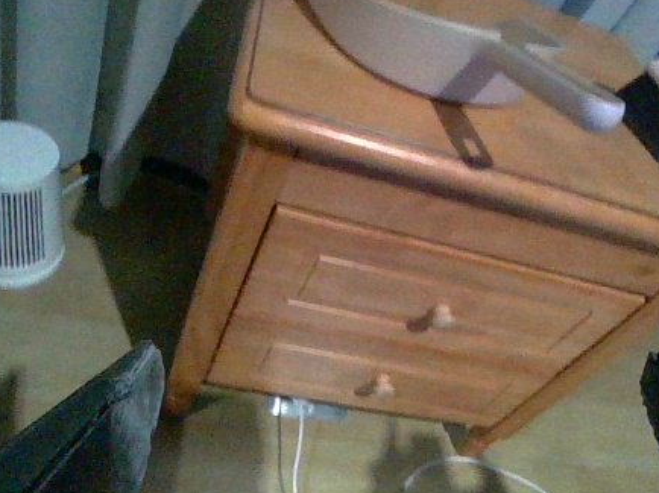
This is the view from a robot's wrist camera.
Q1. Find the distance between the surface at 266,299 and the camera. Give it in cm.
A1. 56.4 centimeters or so.

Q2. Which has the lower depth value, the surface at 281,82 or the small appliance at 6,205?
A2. The surface at 281,82, it seems.

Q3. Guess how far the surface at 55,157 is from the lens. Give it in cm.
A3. Roughly 74.6 centimeters from the viewpoint.

